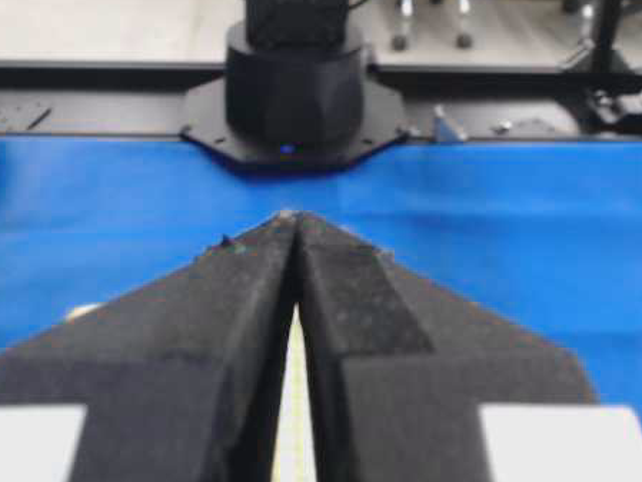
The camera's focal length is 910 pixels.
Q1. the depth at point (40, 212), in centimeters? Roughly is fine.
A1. It's 69 cm away.

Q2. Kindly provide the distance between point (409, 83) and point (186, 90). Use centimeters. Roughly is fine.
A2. Straight line: 22 cm.

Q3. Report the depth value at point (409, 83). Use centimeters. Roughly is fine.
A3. I'd estimate 91 cm.

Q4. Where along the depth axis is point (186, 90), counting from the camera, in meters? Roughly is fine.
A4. Somewhere near 0.89 m.

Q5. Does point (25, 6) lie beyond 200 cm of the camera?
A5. yes

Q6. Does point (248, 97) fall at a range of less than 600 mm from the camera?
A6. no

